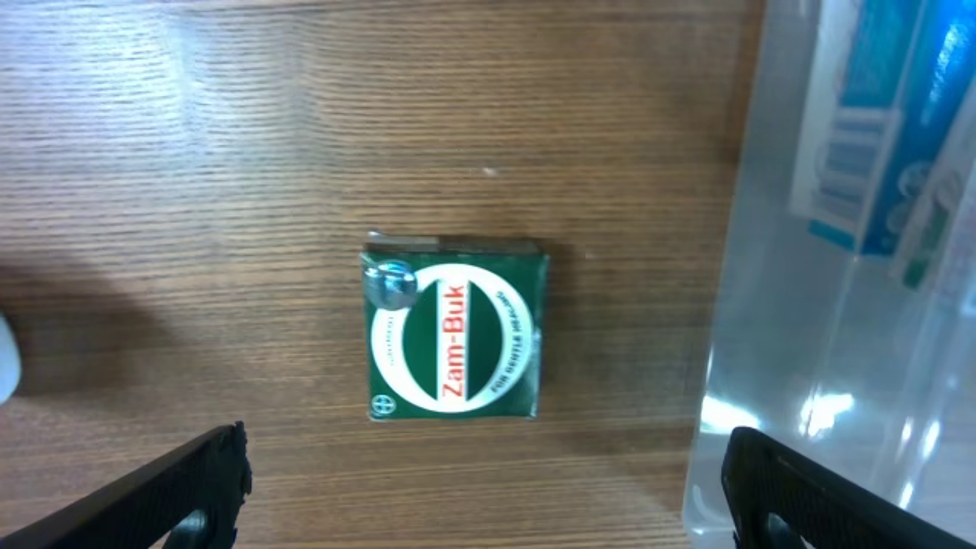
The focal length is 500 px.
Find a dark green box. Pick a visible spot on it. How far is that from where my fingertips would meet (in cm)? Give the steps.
Where the fingertips would meet: pixel (484, 451), depth ≈ 9.5 cm
Dark green box: pixel (452, 334), depth ≈ 17.2 cm
Forward = object depth − fingertip depth = 17.2 − 9.5 = 7.7 cm
Right of the fingertips ≈ -1.2 cm
Down from the fingertips ≈ -1.3 cm
Total distance = √(forward² + right² + down²) = √(7.7² + (-1.2)² + (-1.3)²) = 7.9 cm
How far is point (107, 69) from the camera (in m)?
0.16
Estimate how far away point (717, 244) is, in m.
0.20
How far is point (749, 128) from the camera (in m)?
0.18
